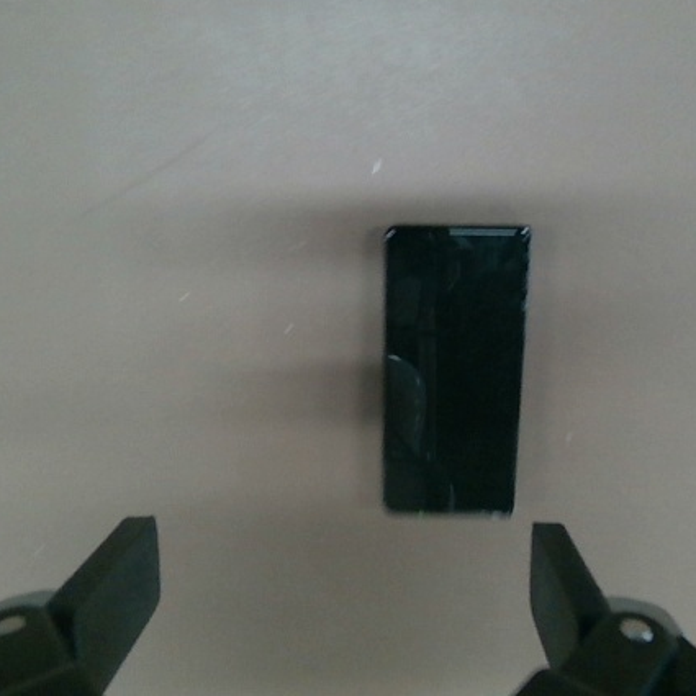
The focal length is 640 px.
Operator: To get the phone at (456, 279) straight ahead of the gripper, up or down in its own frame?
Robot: Shift up.
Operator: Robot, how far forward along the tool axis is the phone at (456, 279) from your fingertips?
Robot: Still 0.16 m.
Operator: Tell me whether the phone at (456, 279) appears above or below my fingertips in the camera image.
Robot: In the camera image, the phone at (456, 279) is above the fingertips.
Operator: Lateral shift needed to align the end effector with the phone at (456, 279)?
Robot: Maybe 0.04 m right.
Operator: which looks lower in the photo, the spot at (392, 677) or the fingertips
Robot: In the photo, the spot at (392, 677) appears lower than the fingertips.
